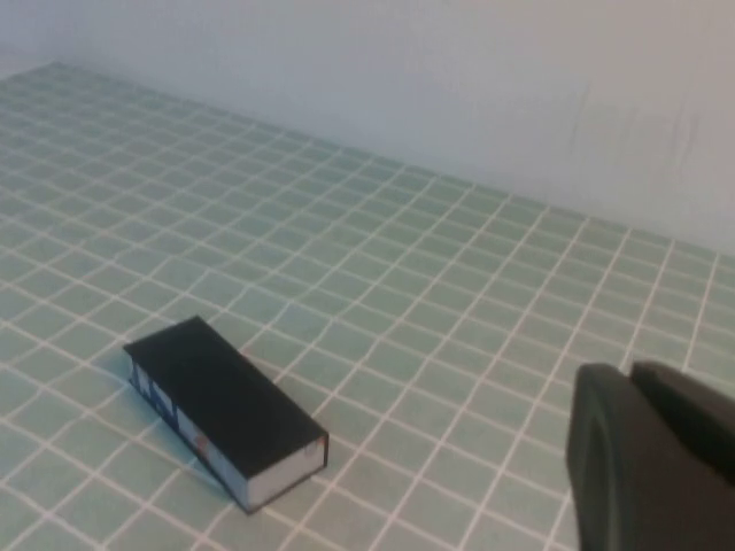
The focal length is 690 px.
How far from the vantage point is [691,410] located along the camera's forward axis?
0.10 metres

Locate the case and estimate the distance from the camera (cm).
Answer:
(224, 408), 51.1 cm

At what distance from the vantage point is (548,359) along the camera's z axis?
0.64 meters

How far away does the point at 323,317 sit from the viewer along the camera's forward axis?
0.67 metres

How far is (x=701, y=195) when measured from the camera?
759 millimetres

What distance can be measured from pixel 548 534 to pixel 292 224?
45.4 centimetres

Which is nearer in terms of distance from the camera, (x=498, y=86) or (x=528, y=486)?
(x=528, y=486)

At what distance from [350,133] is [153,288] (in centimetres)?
38.8

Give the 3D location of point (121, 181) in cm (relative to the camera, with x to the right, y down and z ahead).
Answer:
(-30.0, -13.3, 86.1)

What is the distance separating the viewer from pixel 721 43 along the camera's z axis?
67.1 centimetres

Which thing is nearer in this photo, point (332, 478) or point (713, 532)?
point (713, 532)

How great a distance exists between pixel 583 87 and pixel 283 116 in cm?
42.2

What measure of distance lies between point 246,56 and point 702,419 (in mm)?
965

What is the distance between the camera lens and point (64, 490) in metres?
0.49

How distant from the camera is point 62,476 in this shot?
498 mm

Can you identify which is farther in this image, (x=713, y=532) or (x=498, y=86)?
(x=498, y=86)

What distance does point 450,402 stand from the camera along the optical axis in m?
0.59

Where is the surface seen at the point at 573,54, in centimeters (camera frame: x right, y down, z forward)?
(22.1, -25.1, 74.7)
